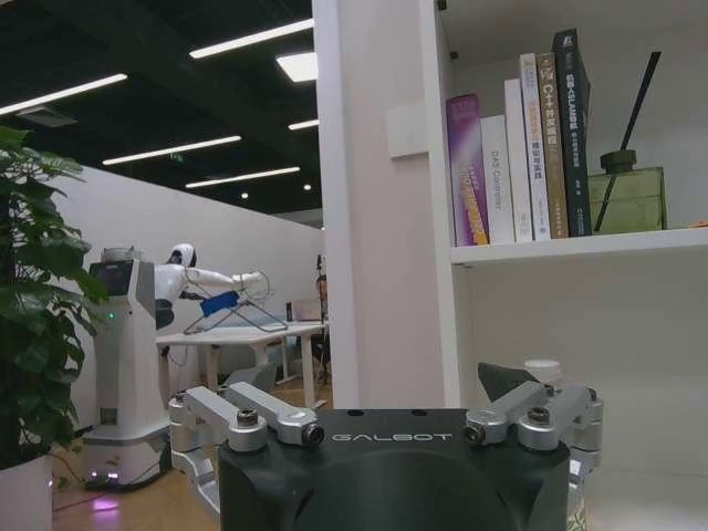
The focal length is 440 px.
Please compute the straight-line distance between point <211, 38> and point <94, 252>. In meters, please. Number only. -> 2.80
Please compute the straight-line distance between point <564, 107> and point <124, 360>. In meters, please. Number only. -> 2.48
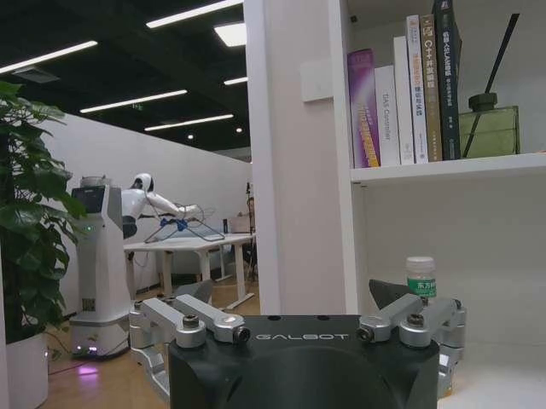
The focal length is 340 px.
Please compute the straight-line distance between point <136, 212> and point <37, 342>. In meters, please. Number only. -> 1.22
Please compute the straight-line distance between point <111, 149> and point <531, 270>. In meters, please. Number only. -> 4.28
